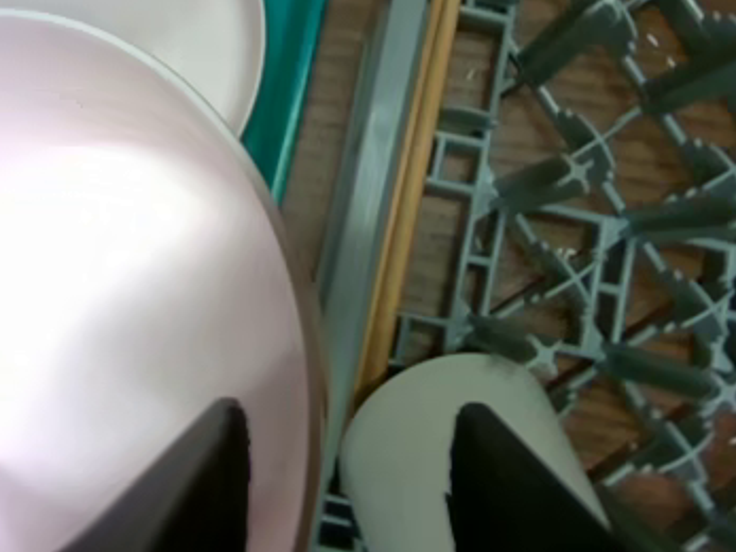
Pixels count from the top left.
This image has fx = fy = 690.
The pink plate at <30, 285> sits 8.7 cm from the gripper's fingertips.
